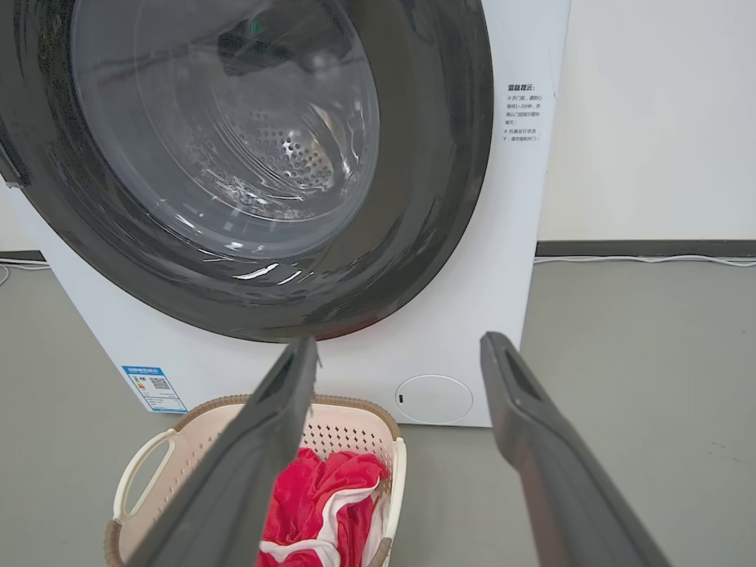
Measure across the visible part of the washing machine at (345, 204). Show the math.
Physical size: about 60.3 cm
Edges: (13, 204), (539, 204)
Size in pixels = 539 - 13 = 526 px
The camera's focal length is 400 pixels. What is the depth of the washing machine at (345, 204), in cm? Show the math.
Depth = focal length * physical size / size in pixels = 400 * 60.3 / 526 = 45.9 cm
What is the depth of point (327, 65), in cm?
37.6
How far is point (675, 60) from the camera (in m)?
0.793
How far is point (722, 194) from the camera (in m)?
0.952
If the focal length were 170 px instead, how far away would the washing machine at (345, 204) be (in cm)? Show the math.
Depth = focal length * physical size / size in pixels = 170 * 60.3 / 526 = 19.5 cm
